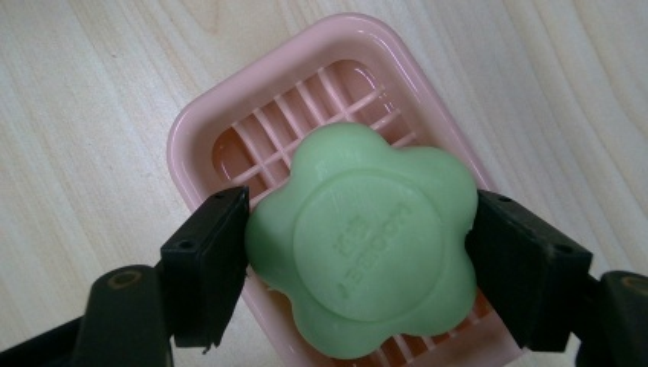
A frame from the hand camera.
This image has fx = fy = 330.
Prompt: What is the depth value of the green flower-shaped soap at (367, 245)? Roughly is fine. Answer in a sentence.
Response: The green flower-shaped soap at (367, 245) has a depth from the camera of 82 mm.

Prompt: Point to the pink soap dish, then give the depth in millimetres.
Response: (230, 121), 110 mm

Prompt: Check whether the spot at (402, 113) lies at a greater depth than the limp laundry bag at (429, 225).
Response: I can't find the limp laundry bag in this picture.

